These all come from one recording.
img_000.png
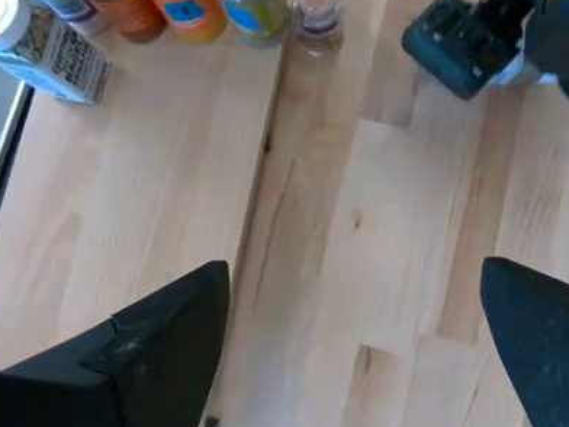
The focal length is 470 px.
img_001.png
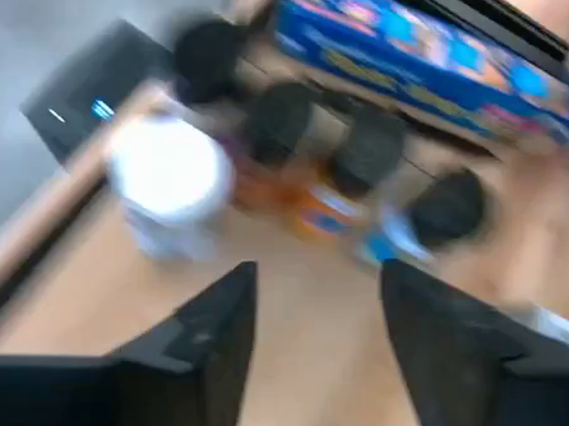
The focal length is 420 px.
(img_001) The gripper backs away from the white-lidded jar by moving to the right.
